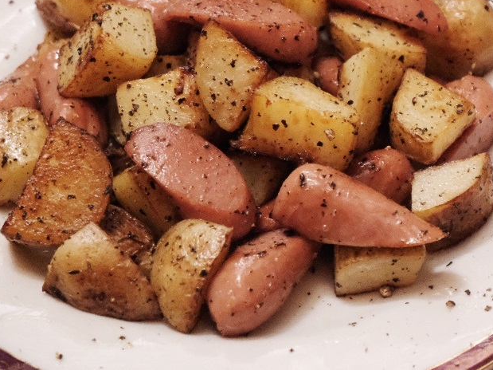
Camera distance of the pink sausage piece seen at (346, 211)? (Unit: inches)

14.8

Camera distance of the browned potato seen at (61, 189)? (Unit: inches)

15.2

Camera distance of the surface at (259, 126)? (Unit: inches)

15.7

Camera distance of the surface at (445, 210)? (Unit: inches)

15.3

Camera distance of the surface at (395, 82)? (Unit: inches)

17.0

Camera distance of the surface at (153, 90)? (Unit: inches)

16.2

